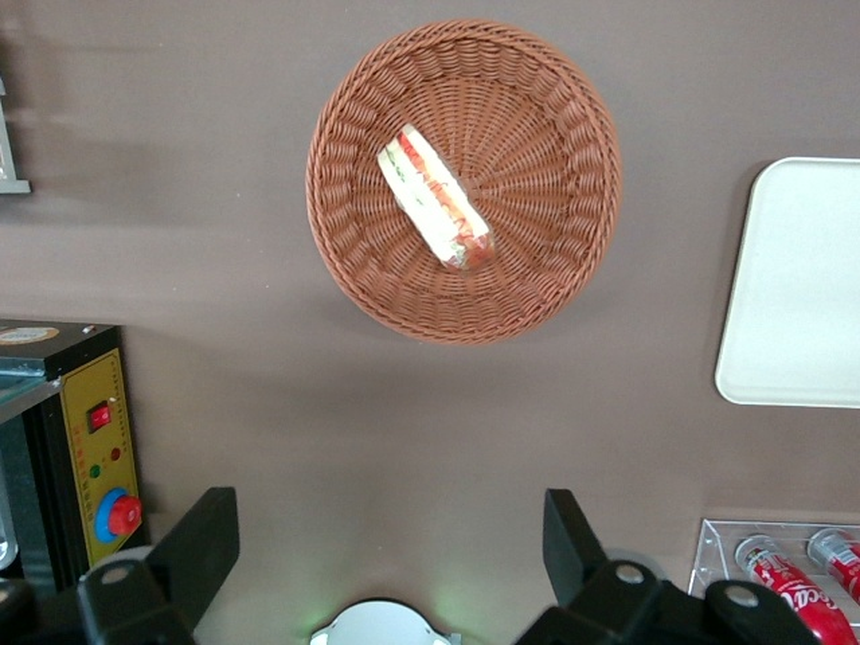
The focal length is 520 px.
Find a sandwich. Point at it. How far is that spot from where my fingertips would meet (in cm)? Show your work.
Where the fingertips would meet: pixel (395, 496), depth ≈ 16.3 cm
Sandwich: pixel (433, 196), depth ≈ 44.5 cm
Forward = object depth − fingertip depth = 44.5 − 16.3 = 28.2 cm
Right of the fingertips ≈ 1.2 cm
Down from the fingertips ≈ -16.6 cm
Total distance = √(forward² + right² + down²) = √(28.2² + 1.2² + (-16.6)²) = 32.7 cm
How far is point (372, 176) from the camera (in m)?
0.522
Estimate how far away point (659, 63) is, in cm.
49.8
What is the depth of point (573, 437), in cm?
61.1
